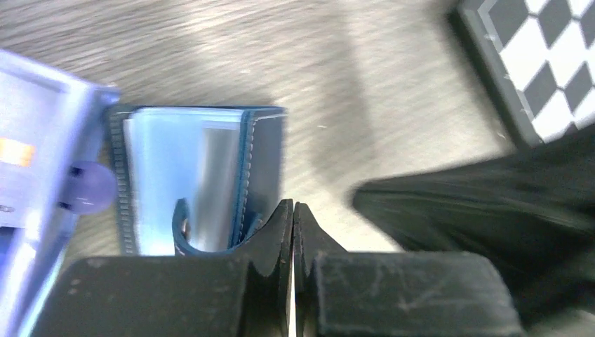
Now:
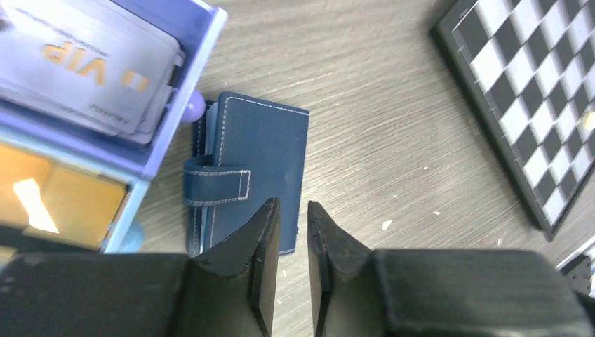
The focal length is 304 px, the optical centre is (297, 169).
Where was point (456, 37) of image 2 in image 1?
[483, 19]
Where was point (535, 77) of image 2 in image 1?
[586, 62]
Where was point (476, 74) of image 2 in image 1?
[507, 68]
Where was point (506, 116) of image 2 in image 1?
[541, 114]
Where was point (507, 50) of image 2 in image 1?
[550, 29]
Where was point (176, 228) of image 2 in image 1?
hidden
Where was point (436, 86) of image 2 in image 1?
[453, 85]
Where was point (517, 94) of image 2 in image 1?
[559, 85]
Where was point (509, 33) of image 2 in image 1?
[556, 5]
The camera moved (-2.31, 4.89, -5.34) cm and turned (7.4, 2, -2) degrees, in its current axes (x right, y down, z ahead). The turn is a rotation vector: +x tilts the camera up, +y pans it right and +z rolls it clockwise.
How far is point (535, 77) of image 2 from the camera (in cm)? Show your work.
In image 1: (586, 62)
Lens distortion: small
With the camera's turn undone = (586, 62) rotated by (-7.4, -2, 2) degrees = (560, 116)
Shift in y = 116 - 77 = 39 px
Pixels from centre = 116 - 169 = -53 px
Depth = (focal length * move down - pixels from centre * move ahead) / shift = (304 * 4.89 - (-53) * (-5.34)) / 39 = (1486.56 - 283.02) / 39 = 1203.54 / 39 = 30.9 cm
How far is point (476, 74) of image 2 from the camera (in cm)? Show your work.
In image 1: (507, 68)
Lens distortion: small
With the camera's turn undone = (507, 68) rotated by (-7.4, -2, 2) degrees = (488, 118)
Shift in y = 118 - 74 = 44 px
Pixels from centre = 118 - 169 = -51 px
Depth = (focal length * move down - pixels from centre * move ahead) / shift = (304 * 4.89 - (-51) * (-5.34)) / 44 = (1486.56 - 272.34) / 44 = 1214.22 / 44 = 27.6 cm
